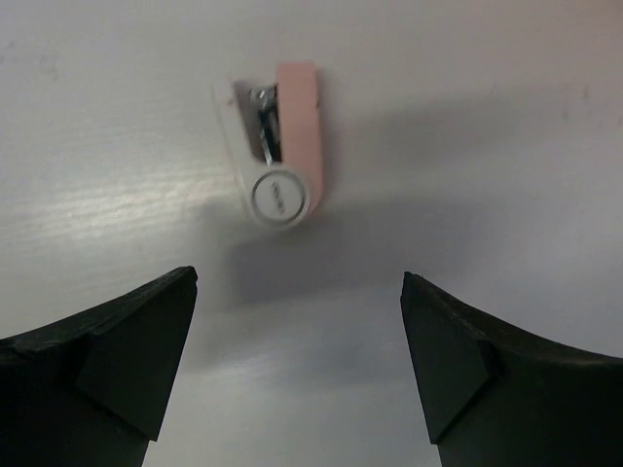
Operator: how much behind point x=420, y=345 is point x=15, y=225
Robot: The difference in camera distance, point x=15, y=225 minus point x=420, y=345, is 1.8 inches.
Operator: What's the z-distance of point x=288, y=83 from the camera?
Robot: From the viewpoint of this photo, point x=288, y=83 is 5.8 inches away.
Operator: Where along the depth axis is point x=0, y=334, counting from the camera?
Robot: Point x=0, y=334 is at a depth of 6.8 inches.
